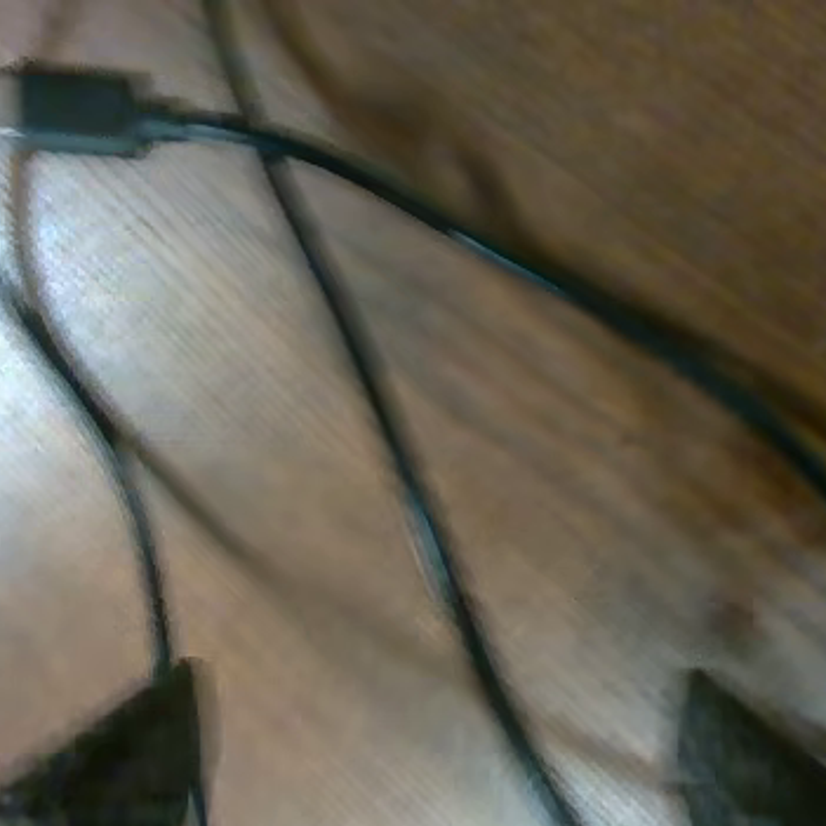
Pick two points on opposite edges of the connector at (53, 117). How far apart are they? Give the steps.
Real size ≈ 1.3 cm
Edge pixels: (51, 152), (57, 67)
Size in the image = √((57 − 51)² + (152 − 67)²) = 85 px
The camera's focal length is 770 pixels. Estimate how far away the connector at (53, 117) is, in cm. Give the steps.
Distance from the camera = focal length × real size ÷ size in the image = 770 × 1.3 ÷ 85 = 11.8 cm
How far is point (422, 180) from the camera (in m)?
0.115
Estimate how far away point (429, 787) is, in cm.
13.6
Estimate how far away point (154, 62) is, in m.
0.126
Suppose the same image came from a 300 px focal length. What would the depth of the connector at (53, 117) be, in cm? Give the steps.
Distance from the camera = focal length × real size ÷ size in the image = 300 × 1.3 ÷ 85 = 4.6 cm
